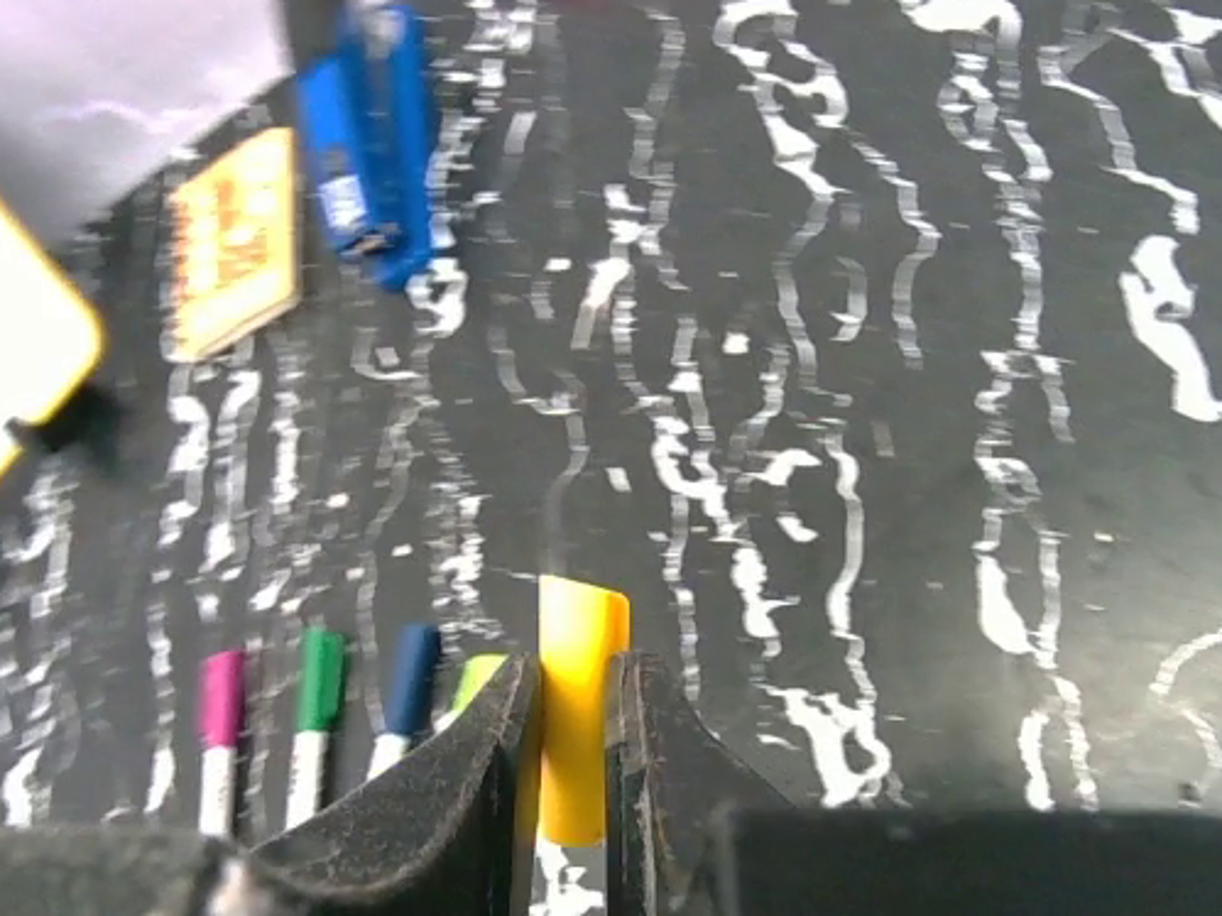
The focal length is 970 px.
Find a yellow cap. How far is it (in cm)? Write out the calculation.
Pixel: (584, 620)
Opposite edges: (584, 584), (584, 843)
Apparent span = 843 - 584 = 259 px
Actual span ≈ 3.8 cm
Depth = focal length · actual span / apparent span = 970 · 3.8 / 259 = 14.2 cm
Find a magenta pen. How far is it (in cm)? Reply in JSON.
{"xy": [224, 669], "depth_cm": 40.9}
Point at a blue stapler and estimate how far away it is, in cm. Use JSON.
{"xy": [361, 62], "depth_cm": 40.6}
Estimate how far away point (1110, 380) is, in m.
0.25
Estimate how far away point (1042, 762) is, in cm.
23.9
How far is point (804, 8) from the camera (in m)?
0.33
